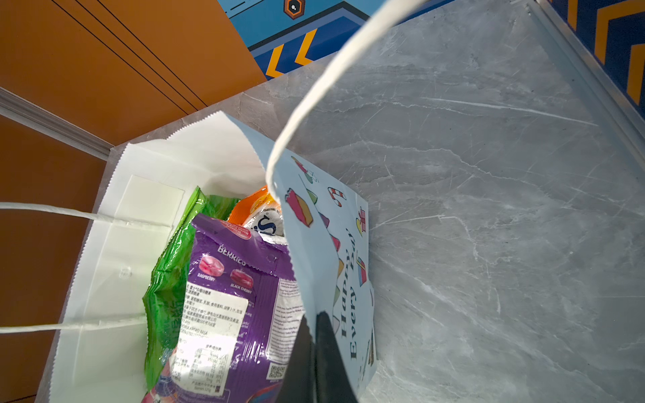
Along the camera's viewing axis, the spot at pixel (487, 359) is 11 in out.
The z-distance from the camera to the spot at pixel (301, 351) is 3 in.
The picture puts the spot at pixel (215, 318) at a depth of 6 in.
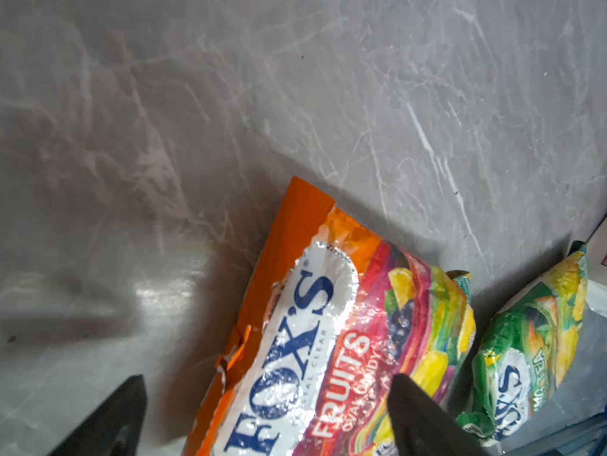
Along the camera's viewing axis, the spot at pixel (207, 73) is 4 in out.
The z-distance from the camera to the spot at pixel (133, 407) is 3 in.
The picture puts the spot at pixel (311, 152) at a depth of 5 in.
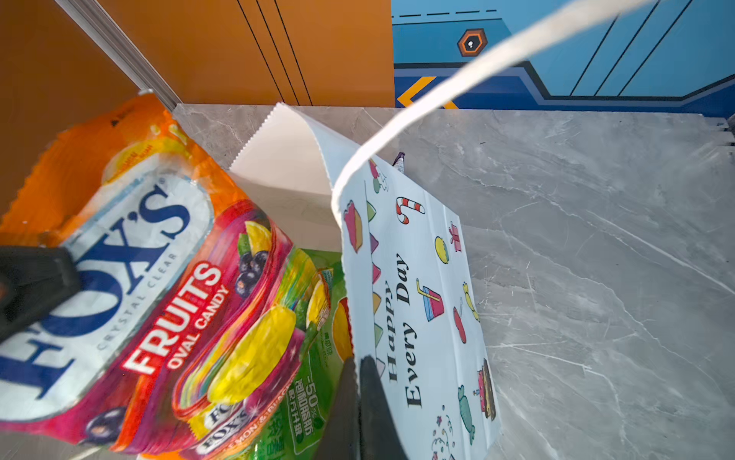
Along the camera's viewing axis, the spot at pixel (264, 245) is 5 in out.
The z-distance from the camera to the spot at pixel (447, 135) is 20 in.
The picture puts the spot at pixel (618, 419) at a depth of 11 in.
